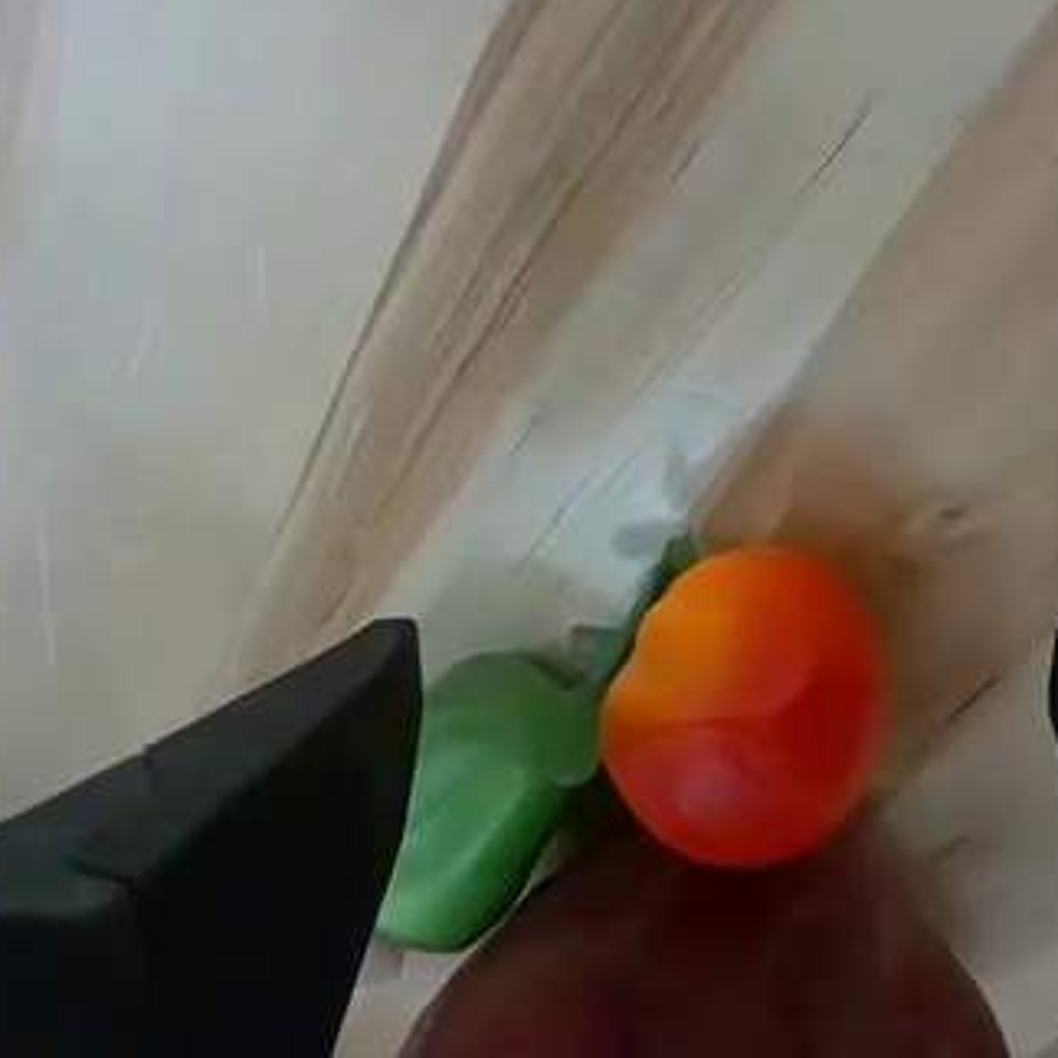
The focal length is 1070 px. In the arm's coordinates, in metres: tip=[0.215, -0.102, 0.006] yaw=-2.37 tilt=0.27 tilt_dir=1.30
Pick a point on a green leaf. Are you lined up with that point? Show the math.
Green leaf: at (542, 725)
Going straight down, the gripper lands at: (742, 663)
Error right in the picture: about -0.025 m
Error up in the picture: about -0.018 m
Picture right, in the arm's axes = (cos(yaw), sin(yaw)) = (cos(-2.37), sin(-2.37)) = (-0.717, -0.697)
Picture up, in the arm's axes = (-sin(yaw), cos(yaw)) = (0.697, -0.717)
Move = error right * picture right + error up * picture up = -0.025 * (-0.717, -0.697) + (-0.018) * (0.697, -0.717) = (0.005, 0.030) m
New position = tip + move = (0.215, -0.102) + (0.005, 0.030) = (0.220, -0.072) m
Length of the move = sqrt(0.005^2 + 0.030^2) = 0.030 m
Lined up (within 0.02 m)? 0.030 >= 0.02, so no
